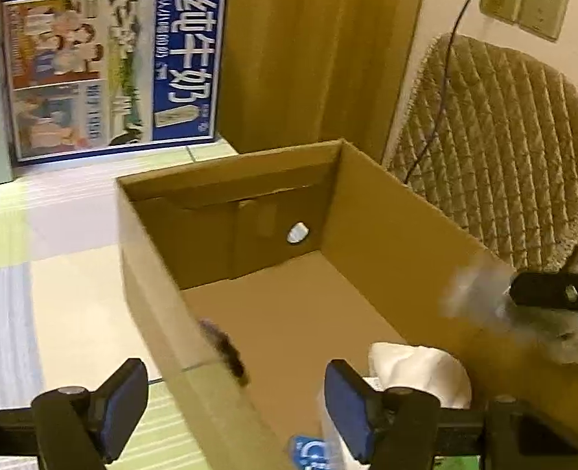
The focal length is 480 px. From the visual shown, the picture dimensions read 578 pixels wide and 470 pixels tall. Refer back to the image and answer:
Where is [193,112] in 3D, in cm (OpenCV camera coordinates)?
(-12.7, -16.7, 63.3)

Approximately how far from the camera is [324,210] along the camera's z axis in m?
0.478

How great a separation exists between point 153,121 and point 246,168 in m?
0.285

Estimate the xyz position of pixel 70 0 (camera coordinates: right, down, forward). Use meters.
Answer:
(-0.244, -0.274, 0.470)

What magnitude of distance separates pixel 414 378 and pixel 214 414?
6.17 inches

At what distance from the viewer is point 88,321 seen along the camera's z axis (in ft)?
1.266

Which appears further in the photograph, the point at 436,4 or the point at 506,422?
the point at 436,4

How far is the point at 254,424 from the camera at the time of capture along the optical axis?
7.85 inches

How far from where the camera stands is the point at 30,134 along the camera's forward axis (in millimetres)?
539

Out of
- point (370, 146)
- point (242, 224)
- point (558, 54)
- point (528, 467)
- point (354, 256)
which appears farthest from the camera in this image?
point (370, 146)

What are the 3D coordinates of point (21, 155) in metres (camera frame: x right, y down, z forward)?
(-0.340, -0.105, 0.546)

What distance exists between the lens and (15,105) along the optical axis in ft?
1.666

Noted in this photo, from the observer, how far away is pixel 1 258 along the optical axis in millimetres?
421

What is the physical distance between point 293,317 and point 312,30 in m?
0.549

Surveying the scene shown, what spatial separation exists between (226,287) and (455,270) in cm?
20.7

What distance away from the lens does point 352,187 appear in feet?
1.450

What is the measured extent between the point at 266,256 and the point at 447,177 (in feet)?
1.656

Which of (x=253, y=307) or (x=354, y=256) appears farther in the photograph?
(x=354, y=256)

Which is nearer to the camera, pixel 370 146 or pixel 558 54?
pixel 558 54

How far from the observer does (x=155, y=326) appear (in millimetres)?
324

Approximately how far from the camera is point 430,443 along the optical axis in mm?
79

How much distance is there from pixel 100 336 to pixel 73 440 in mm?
328

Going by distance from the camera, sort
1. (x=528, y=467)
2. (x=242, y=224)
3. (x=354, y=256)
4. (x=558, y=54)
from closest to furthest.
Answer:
(x=528, y=467) → (x=242, y=224) → (x=354, y=256) → (x=558, y=54)
